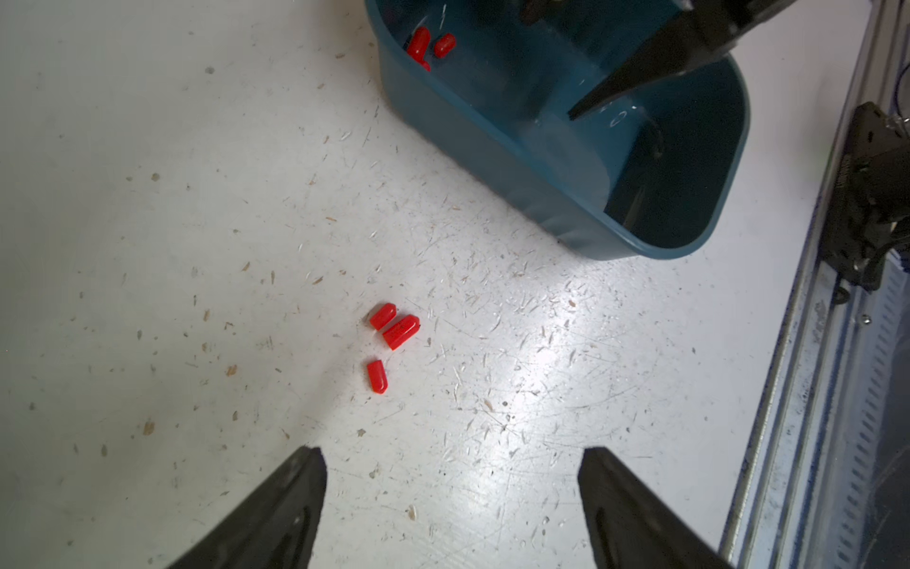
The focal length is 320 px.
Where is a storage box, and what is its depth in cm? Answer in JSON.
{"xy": [493, 142], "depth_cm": 17.7}
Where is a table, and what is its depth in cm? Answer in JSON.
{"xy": [147, 197], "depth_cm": 18.0}
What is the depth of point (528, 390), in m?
0.22
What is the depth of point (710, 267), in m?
0.28
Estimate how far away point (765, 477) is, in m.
0.26
